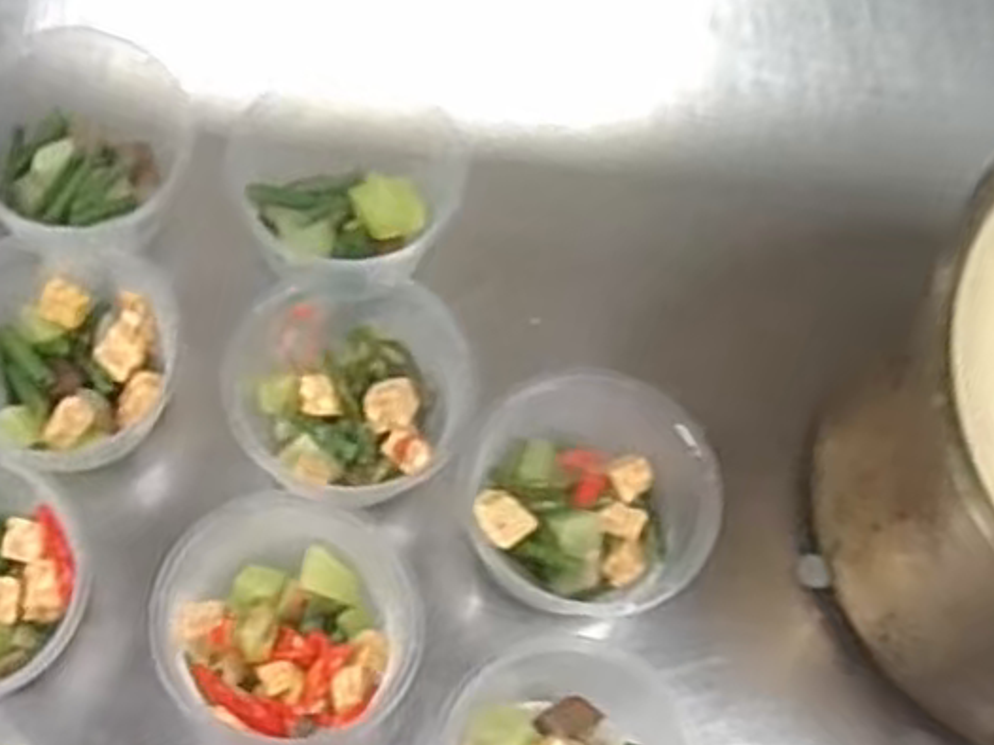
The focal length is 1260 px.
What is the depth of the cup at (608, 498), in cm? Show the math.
Endpoints: (461, 502), (723, 502)
True size ≈ 11.0 cm
Size in the image = 723 − 461 = 262 px
Depth = focal length × true size ÷ size in the image = 1260 × 11.0 ÷ 262 = 52.9 cm
